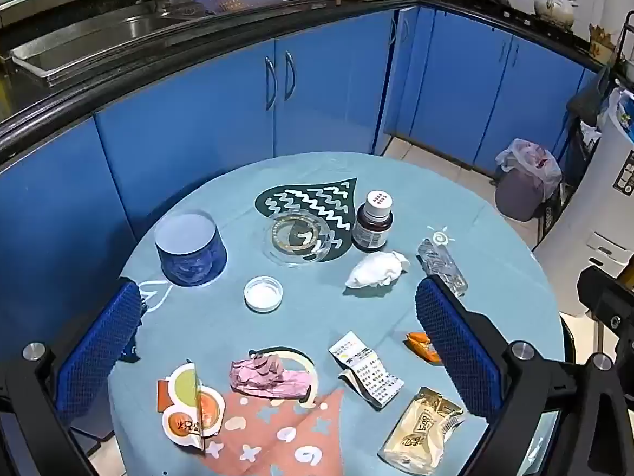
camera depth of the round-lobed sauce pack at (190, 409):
22 centimetres
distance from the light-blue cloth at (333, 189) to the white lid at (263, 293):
21 centimetres
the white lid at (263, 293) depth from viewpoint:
35 centimetres
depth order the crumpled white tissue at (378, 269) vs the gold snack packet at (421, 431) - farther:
the crumpled white tissue
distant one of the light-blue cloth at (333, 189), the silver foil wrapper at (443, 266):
the light-blue cloth
